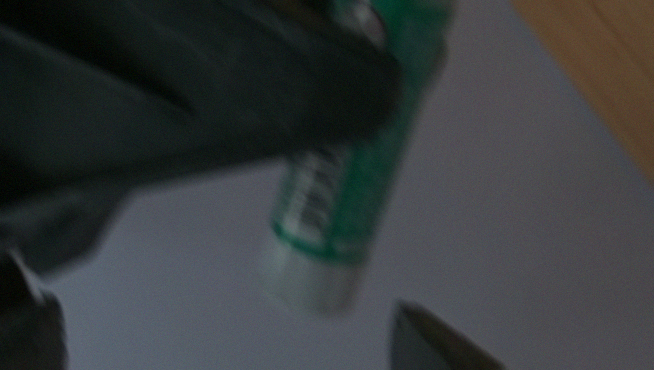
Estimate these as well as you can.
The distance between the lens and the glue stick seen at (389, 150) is 139 mm.
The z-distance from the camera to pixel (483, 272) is 730 mm.
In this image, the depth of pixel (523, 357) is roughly 711 mm.
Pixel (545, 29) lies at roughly 747 mm from the camera.
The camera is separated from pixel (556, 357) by 710 mm.
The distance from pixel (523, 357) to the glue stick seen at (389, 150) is 612 mm.
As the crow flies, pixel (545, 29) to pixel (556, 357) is 285 mm.
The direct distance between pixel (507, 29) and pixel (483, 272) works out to 229 mm.
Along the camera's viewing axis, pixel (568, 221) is 737 mm out.
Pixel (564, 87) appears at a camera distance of 766 mm.
